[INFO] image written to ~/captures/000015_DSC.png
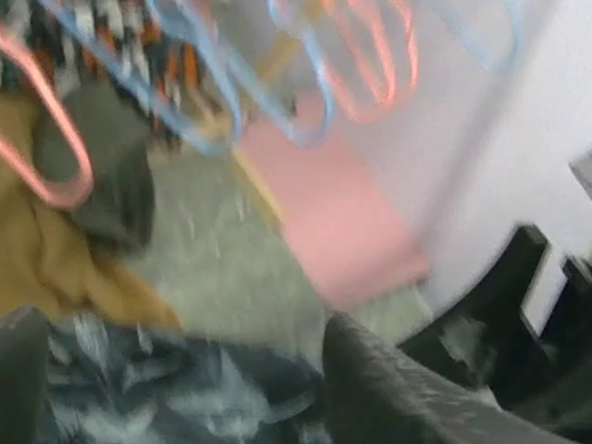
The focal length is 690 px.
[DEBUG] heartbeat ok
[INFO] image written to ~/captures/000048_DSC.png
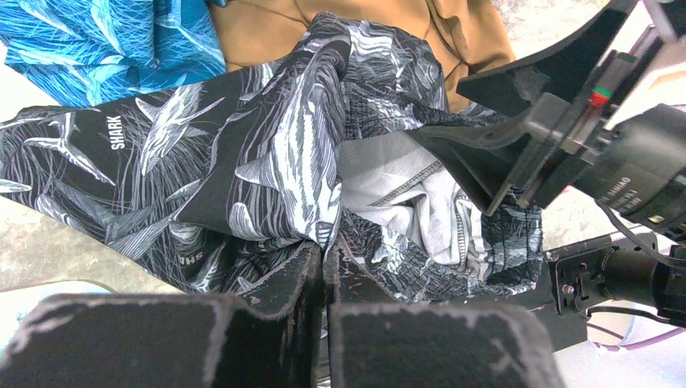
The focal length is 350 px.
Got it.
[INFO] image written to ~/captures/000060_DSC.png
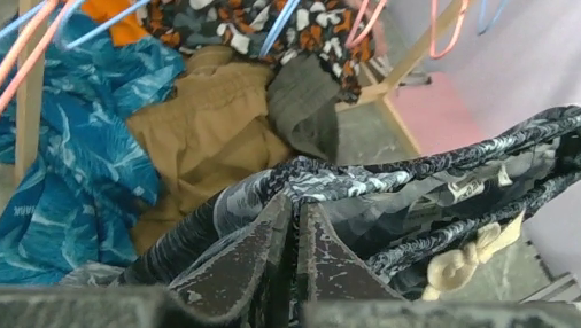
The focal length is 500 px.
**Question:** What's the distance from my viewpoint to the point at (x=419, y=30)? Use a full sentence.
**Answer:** The camera sees the point at (x=419, y=30) at a depth of 109.3 centimetres.

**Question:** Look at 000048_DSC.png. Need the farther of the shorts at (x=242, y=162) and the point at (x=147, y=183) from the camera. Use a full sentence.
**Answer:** Comparing the shorts at (x=242, y=162) with the point at (x=147, y=183), the object at greater depth is the point at (x=147, y=183).

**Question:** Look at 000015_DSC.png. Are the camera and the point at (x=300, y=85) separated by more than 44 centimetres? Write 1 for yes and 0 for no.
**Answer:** 1

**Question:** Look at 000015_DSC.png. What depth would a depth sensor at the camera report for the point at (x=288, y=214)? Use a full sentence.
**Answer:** The image puts the point at (x=288, y=214) at a depth of 86.3 centimetres.

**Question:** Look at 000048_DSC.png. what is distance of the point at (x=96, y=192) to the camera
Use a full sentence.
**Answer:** The range from the camera to the point at (x=96, y=192) is 19.1 centimetres.

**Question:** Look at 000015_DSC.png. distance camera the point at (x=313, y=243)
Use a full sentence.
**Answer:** The point at (x=313, y=243) sits 86.1 centimetres from the camera.

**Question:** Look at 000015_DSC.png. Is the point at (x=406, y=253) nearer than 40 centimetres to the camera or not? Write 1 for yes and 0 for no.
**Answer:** 0

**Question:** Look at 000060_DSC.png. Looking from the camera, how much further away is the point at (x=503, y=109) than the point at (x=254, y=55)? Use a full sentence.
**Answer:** Depth-wise, the point at (x=503, y=109) exceeds the point at (x=254, y=55) by 24.7 centimetres.

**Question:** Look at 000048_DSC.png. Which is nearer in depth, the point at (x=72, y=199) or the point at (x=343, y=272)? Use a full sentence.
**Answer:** Out of the point at (x=72, y=199) and the point at (x=343, y=272), closest to the camera is the point at (x=343, y=272).

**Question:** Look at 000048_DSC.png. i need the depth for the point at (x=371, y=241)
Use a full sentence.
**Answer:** Relative to the camera, the point at (x=371, y=241) sits at a depth of 23.6 centimetres.

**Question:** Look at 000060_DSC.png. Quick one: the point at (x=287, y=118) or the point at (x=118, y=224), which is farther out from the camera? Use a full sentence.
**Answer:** For the point at (x=118, y=224) versus the point at (x=287, y=118), the deeper object is the point at (x=287, y=118).

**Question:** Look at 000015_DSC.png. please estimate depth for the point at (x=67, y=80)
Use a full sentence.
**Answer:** The image puts the point at (x=67, y=80) at a depth of 60.6 centimetres.

